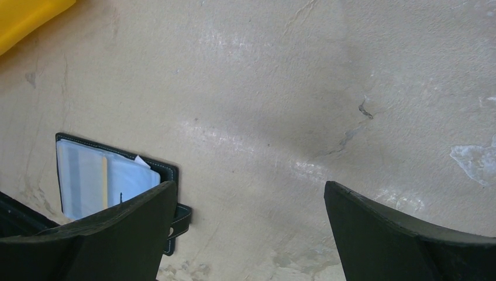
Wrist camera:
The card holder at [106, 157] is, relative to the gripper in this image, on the left.
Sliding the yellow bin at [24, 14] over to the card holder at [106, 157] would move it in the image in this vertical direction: down.
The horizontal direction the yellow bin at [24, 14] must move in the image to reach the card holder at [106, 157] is right.
